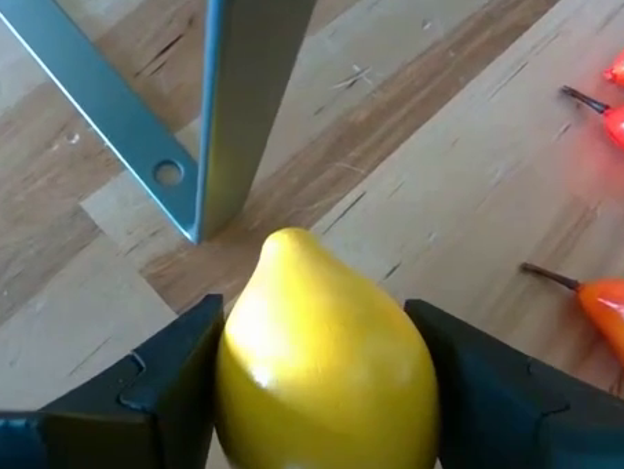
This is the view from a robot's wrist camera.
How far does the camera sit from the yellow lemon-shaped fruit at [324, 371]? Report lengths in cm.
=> 7.2 centimetres or so.
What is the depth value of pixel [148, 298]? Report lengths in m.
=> Pixel [148, 298] sits about 0.105 metres away.
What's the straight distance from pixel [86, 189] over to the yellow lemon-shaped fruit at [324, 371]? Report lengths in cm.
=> They're about 7.6 centimetres apart.
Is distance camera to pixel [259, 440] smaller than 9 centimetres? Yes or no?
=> yes
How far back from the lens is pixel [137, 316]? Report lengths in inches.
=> The depth is 4.1 inches.
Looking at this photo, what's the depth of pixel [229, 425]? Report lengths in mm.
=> Estimated at 77 millimetres.
